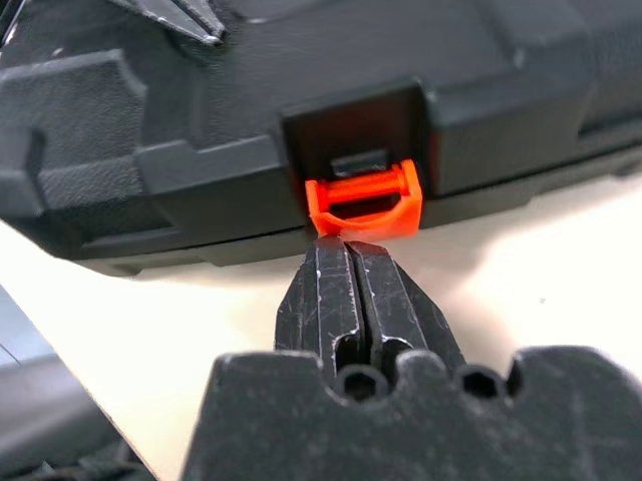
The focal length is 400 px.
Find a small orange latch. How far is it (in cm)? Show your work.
Location: (399, 180)
Edges: (311, 217), (421, 194)
Apparent span = √((421 − 311)² + (217 − 194)²) = 112 px
Real span ≈ 2.7 cm
Distance from the camera = focal length × real span / apparent span = 400 × 2.7 / 112 = 9.6 cm
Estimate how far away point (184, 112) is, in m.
0.102
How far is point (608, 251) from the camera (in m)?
0.125
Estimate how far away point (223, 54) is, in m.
0.108
